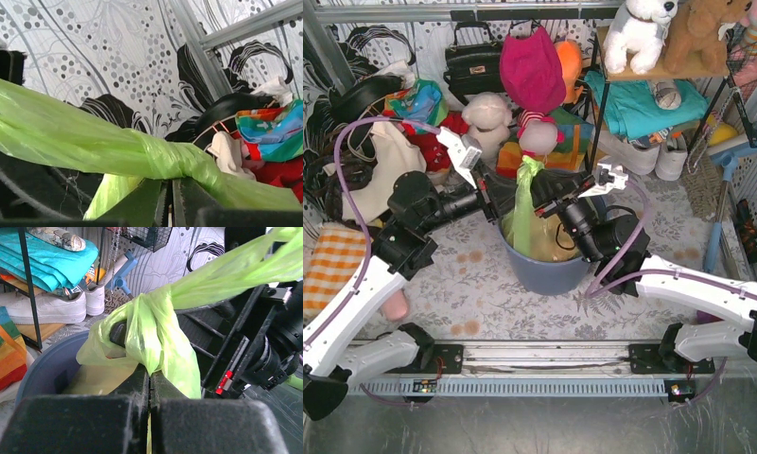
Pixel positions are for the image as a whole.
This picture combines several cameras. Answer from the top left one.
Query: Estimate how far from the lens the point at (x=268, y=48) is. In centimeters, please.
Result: Around 72.6 cm.
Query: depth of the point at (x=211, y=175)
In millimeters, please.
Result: Around 119 mm.
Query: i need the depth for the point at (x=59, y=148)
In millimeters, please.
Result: Around 125 mm.
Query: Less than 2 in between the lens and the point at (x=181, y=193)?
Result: No.
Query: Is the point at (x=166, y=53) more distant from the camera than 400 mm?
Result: Yes.
